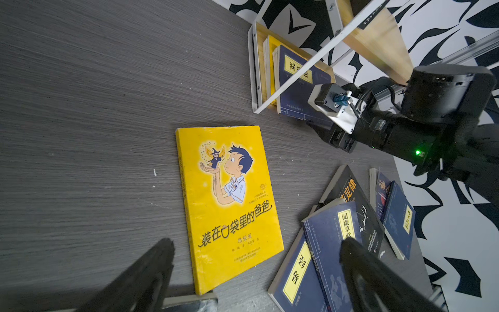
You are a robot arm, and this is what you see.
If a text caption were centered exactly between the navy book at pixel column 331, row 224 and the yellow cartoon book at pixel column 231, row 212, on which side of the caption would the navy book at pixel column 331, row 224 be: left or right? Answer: right
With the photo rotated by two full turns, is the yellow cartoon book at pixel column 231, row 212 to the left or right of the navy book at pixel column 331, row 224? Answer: left
